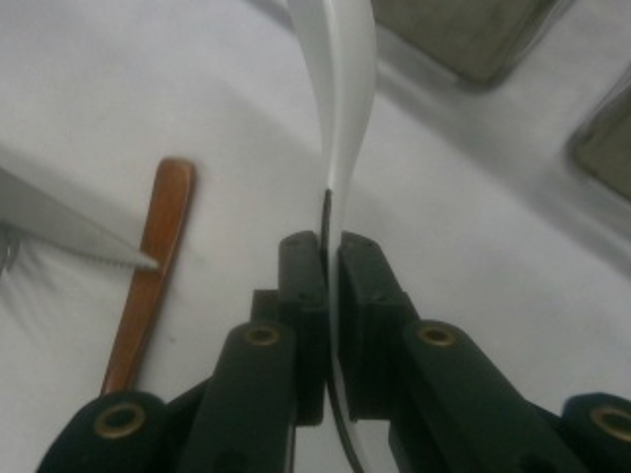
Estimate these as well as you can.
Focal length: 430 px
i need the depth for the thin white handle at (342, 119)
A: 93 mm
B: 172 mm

A: 93 mm

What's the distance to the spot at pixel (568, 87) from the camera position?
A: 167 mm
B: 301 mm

A: 167 mm

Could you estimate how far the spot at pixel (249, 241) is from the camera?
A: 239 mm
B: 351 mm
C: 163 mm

C: 163 mm

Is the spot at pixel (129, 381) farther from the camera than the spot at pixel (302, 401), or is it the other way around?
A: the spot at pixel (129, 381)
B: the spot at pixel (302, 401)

A: the spot at pixel (129, 381)

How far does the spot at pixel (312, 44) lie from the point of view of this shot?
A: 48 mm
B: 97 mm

B: 97 mm

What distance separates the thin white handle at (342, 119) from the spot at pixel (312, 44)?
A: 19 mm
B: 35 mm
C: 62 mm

A: 19 mm

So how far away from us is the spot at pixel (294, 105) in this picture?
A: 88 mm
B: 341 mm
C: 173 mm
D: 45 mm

C: 173 mm

